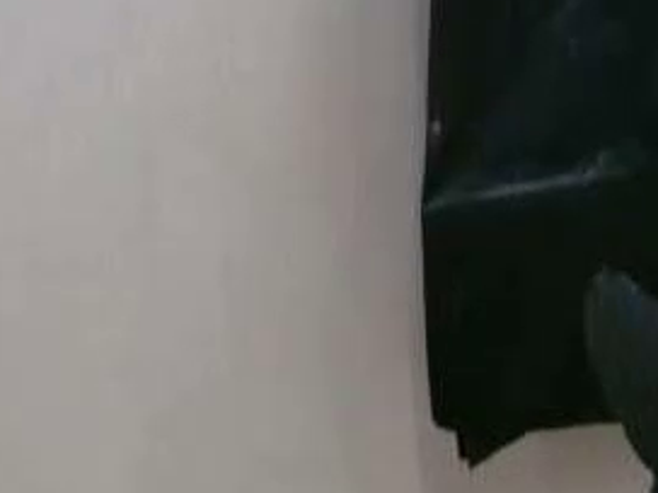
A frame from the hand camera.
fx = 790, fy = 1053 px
* **the surface at (x=489, y=151) vs the surface at (x=308, y=291) farther:** the surface at (x=308, y=291)
* **the surface at (x=112, y=131) camera depth:** 0.461 m
* **the surface at (x=589, y=68) → the surface at (x=489, y=151) length:** 0.061 m
* **the surface at (x=214, y=100) distance from lens:** 0.465 m
* **the surface at (x=407, y=61) distance from viewpoint:** 0.479 m
* **viewer distance to the surface at (x=107, y=131):** 0.460 m
